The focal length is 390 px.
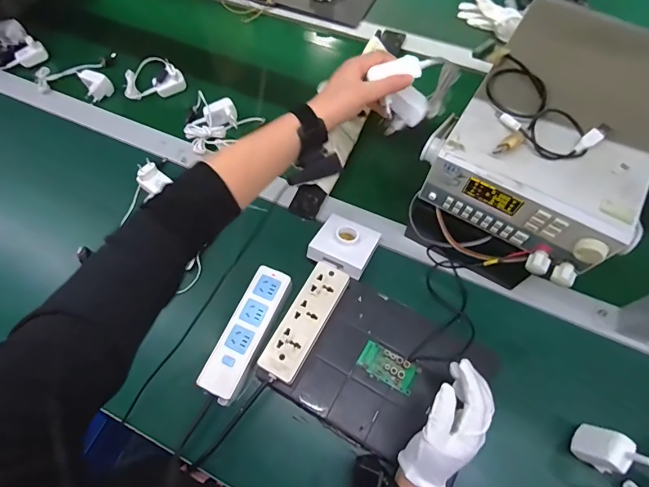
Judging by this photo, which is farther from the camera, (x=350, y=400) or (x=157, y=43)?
(x=157, y=43)

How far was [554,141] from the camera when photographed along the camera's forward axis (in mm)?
462

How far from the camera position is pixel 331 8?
0.881 m

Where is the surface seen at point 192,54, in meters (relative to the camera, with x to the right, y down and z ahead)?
(-0.414, -0.590, 1.205)

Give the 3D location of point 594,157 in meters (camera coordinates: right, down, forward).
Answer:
(0.300, -0.095, 0.447)

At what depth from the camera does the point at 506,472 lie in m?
0.542

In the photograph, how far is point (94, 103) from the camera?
775mm

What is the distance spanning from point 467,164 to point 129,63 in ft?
2.412

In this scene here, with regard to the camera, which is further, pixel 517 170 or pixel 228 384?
pixel 228 384

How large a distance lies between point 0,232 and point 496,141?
99.1 centimetres

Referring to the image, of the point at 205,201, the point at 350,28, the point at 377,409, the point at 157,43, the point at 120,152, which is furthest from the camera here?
the point at 157,43

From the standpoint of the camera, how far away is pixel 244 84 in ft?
4.311

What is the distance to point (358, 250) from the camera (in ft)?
1.911

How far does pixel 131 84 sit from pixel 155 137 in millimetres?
148

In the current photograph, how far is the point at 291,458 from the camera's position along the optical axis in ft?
1.647

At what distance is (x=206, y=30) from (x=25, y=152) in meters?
0.617

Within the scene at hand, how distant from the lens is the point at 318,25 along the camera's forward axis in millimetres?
881

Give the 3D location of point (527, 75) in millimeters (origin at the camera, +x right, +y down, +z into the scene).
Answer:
(256, -212, 506)

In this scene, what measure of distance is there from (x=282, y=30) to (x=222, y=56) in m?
0.208

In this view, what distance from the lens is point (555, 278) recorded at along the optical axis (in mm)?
461

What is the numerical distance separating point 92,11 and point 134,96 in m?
0.427

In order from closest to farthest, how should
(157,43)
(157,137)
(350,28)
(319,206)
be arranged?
(319,206) → (157,137) → (350,28) → (157,43)

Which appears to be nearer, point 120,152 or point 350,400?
point 350,400
